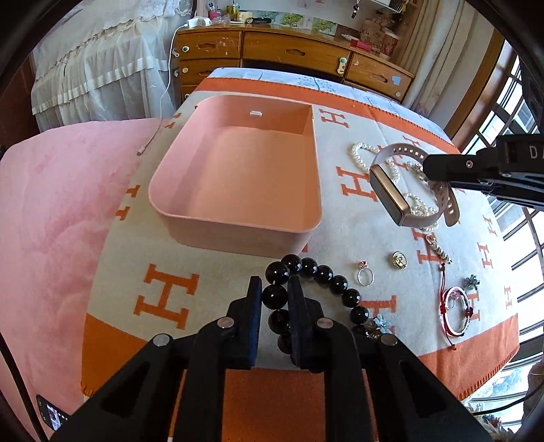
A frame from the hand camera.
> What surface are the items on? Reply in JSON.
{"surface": "orange and beige H-patterned cloth"}
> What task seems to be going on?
Picking up jewelry, perhaps to put in the bin
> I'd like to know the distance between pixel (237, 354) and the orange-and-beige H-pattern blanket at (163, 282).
11.1 centimeters.
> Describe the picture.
Black robot grippers reach over a patterned cloth holding an open pink bin, a black bead necklace, a pearl strand, rings and other jewelry, with one gripper by a curved metallic piece and wooden drawers behind.
